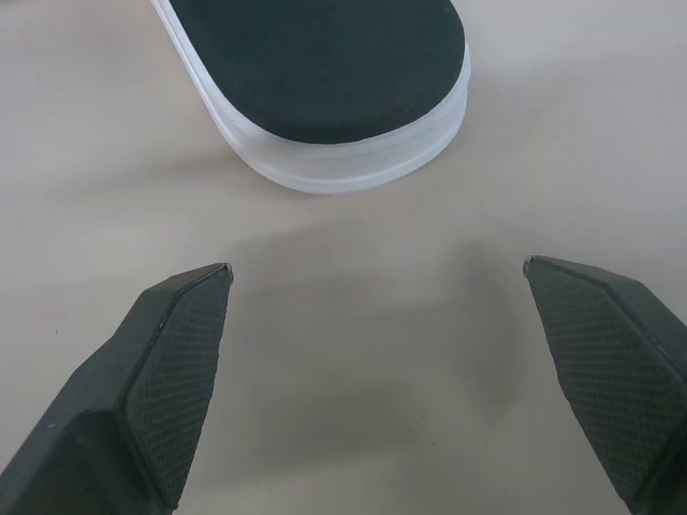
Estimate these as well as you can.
**Which is the more faraway one, the spot at pixel x=223, y=288 or the spot at pixel x=360, y=64?**
I'd go with the spot at pixel x=360, y=64.

**Which is the more faraway one, the spot at pixel x=465, y=293 or the spot at pixel x=473, y=474?**
I'd go with the spot at pixel x=465, y=293.

**Does the gap between the lens and the spot at pixel x=366, y=332 exceed 7 cm? Return a boolean.**
true

**What's the z-distance of the spot at pixel x=308, y=94 from the camera? Round it.**
Approximately 11 cm.

**What's the camera's distance to the spot at pixel x=292, y=384? Round it.**
It's 10 cm away.

